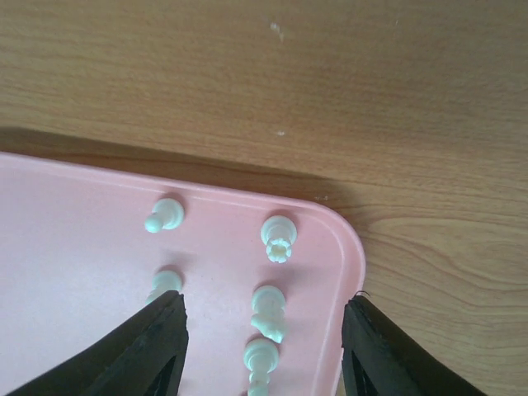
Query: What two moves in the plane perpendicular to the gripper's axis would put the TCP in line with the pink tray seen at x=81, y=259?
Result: Left by 10.1 centimetres, down by 3.4 centimetres.
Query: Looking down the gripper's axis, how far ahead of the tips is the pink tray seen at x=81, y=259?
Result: 6.9 centimetres.
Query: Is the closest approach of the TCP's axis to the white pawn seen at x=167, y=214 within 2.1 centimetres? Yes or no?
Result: No.
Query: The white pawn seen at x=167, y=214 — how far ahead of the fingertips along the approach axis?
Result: 6.5 centimetres.
